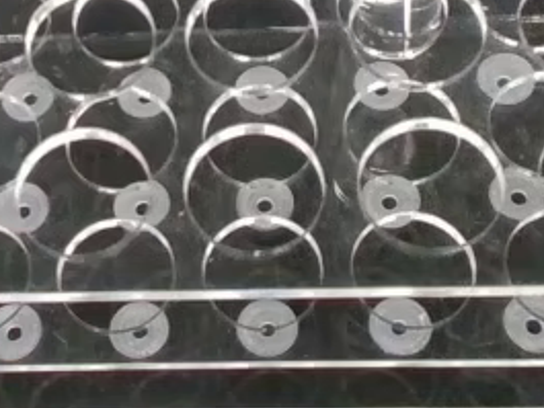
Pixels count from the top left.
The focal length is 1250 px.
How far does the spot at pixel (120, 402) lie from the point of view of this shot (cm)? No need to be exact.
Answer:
The spot at pixel (120, 402) sits 23 centimetres from the camera.
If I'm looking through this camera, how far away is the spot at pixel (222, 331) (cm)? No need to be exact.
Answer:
The z-distance from the camera to the spot at pixel (222, 331) is 24 centimetres.
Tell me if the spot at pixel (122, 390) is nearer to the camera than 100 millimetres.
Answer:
No
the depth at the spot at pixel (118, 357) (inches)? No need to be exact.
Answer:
The distance from the camera to the spot at pixel (118, 357) is 9 inches.
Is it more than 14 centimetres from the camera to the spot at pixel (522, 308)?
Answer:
Yes
